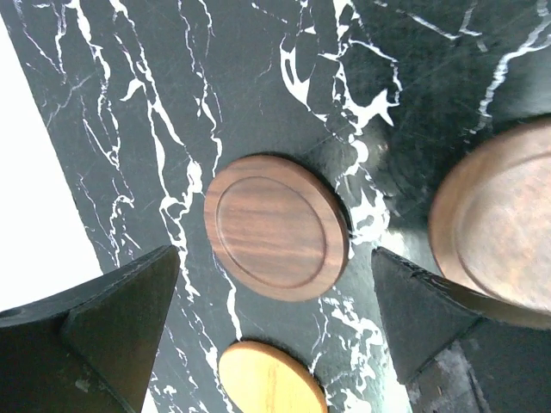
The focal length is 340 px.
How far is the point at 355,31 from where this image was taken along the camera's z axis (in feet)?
0.438

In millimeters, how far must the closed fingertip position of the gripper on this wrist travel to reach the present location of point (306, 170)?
44

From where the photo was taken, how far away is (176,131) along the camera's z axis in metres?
0.198

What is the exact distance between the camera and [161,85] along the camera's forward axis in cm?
19.0

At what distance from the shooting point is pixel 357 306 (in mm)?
188

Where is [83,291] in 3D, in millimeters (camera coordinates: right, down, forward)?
(-52, 22, 91)

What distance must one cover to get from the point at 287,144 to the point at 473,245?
3.72 inches

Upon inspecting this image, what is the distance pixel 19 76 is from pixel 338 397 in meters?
0.326

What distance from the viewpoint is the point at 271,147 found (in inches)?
6.80

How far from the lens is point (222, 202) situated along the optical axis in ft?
0.637

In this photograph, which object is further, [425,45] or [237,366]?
[237,366]

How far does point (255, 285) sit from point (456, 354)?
143mm

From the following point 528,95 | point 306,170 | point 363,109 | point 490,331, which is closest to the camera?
point 490,331

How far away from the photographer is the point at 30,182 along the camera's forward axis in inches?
10.98

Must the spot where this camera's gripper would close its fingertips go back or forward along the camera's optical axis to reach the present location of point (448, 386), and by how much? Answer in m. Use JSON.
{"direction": "back", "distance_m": 0.068}

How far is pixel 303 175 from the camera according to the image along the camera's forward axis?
16.2 cm

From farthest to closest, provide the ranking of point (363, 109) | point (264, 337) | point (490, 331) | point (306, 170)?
point (264, 337) → point (306, 170) → point (363, 109) → point (490, 331)

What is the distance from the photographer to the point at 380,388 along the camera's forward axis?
0.205 m

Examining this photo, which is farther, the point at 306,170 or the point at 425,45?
the point at 306,170

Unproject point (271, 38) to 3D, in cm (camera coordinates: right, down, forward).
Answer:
(-0.2, -7.7, 15.0)

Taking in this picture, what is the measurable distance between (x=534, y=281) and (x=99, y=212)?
28.3 centimetres

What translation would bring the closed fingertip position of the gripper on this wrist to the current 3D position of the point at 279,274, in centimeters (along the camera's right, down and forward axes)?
(0.3, 1.8, 4.6)

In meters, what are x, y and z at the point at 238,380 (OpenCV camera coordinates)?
(-0.030, 0.134, 0.261)

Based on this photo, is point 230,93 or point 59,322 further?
point 230,93

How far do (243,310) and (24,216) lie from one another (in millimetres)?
203

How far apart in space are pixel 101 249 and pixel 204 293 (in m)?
0.112

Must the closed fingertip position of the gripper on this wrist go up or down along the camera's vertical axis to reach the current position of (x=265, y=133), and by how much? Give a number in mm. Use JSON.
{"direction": "up", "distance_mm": 58}
